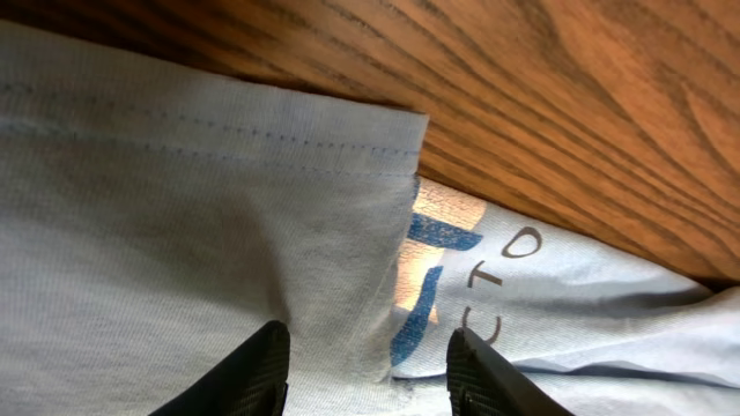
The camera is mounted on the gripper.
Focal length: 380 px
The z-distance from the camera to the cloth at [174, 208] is 8.1 cm.
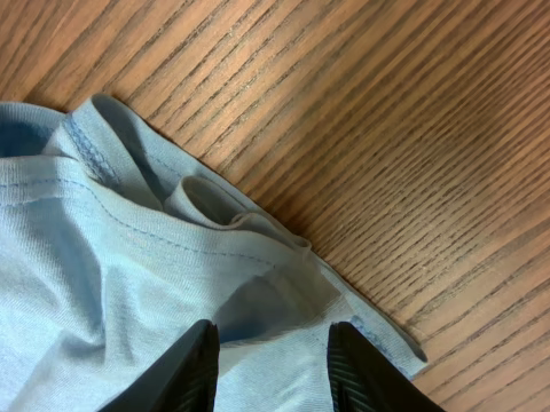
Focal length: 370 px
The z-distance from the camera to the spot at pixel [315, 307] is 14.5 cm.
